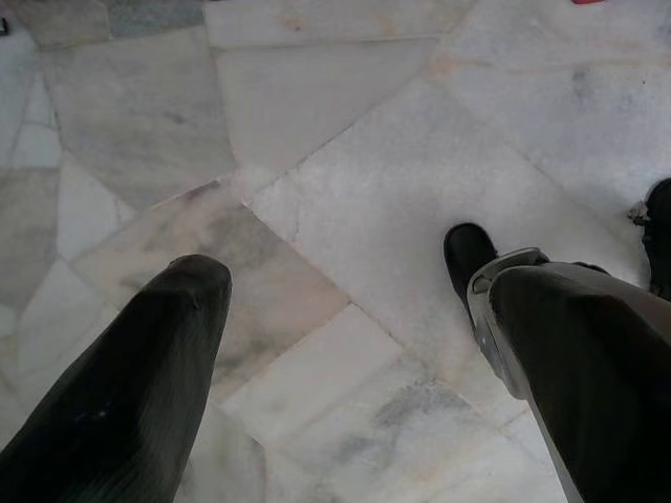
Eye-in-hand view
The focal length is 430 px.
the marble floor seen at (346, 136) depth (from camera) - 0.629 m.
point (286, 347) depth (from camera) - 0.688 m.
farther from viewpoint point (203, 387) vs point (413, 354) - Point (413, 354).
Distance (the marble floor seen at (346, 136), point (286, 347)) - 0.345 m.
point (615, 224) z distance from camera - 0.583 m.
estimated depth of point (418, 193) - 0.622 m.
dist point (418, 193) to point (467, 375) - 0.284 m.
